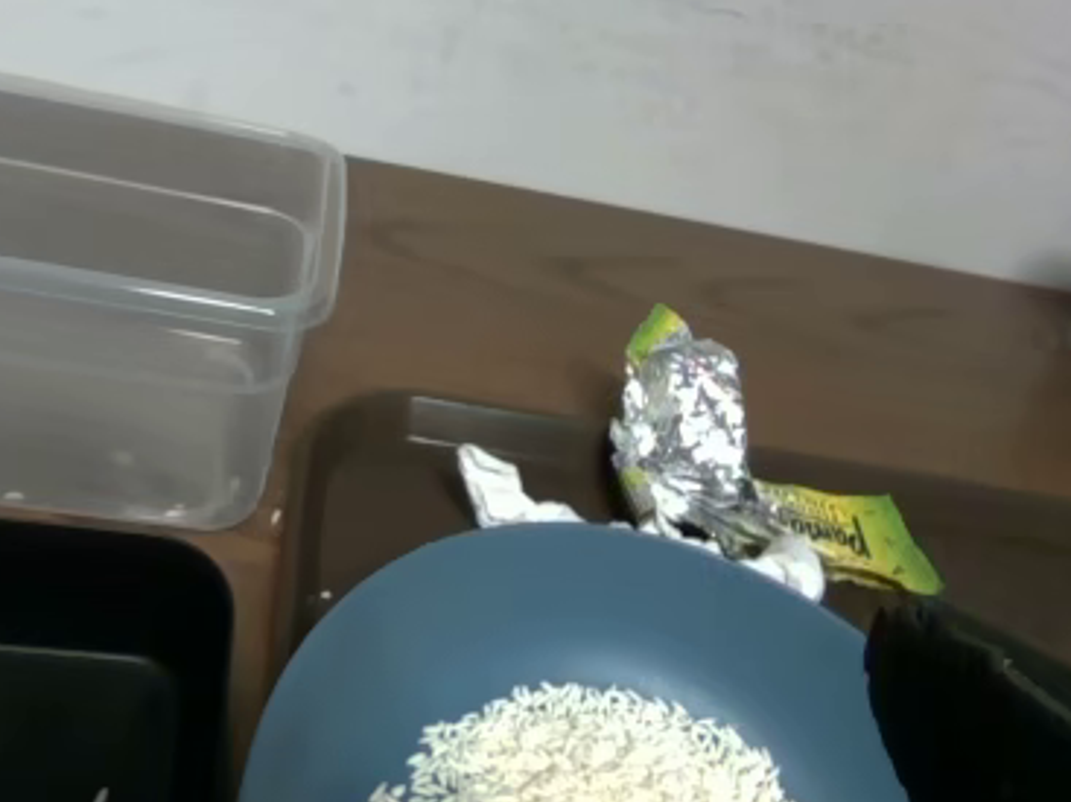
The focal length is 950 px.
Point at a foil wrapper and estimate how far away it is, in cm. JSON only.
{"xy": [675, 433], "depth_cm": 36.5}
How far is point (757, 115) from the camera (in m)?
0.619
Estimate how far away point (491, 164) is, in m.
0.623
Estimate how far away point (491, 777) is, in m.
0.260
